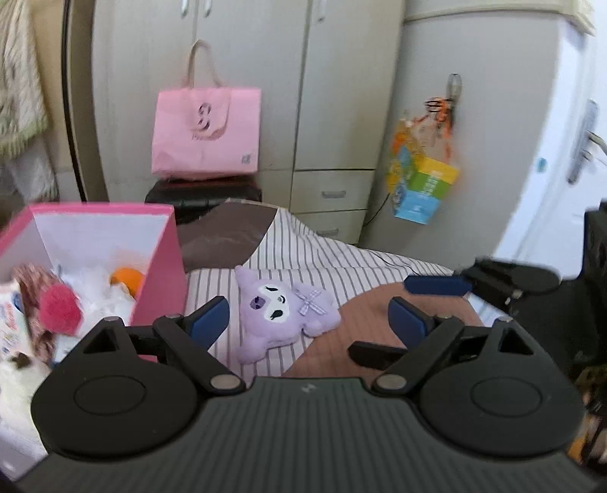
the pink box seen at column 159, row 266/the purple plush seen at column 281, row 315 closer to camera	the pink box
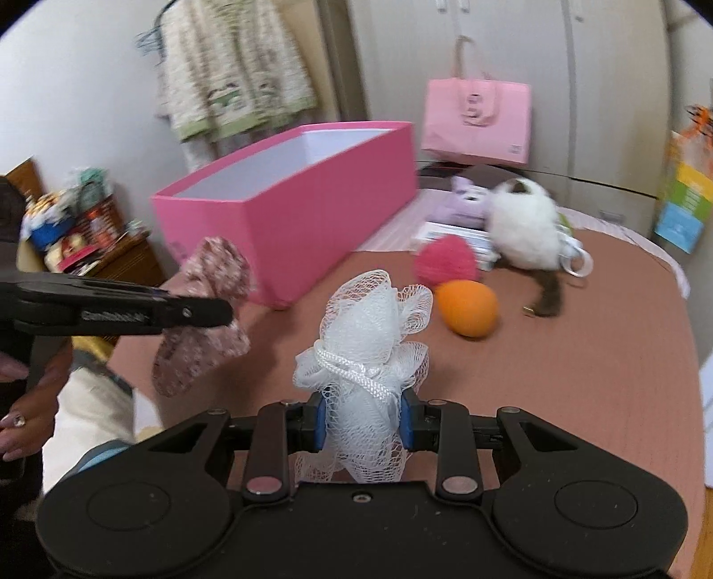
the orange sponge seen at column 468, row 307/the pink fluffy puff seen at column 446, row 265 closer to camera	the orange sponge
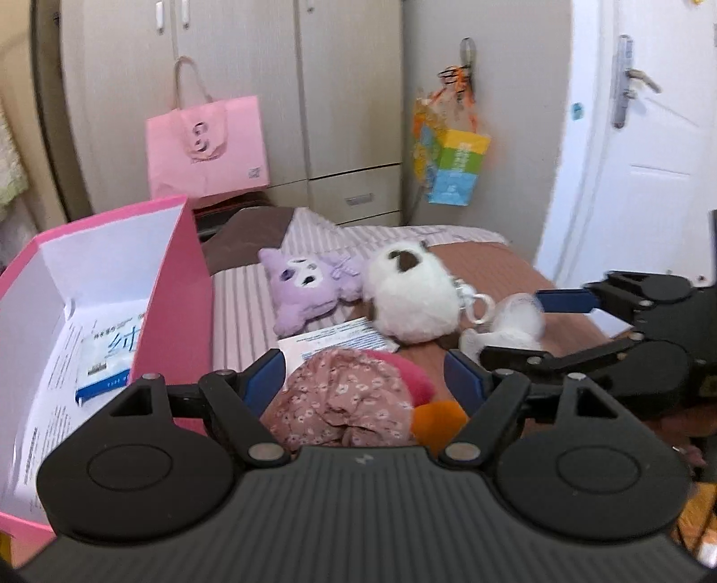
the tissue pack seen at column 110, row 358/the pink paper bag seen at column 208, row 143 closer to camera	the tissue pack
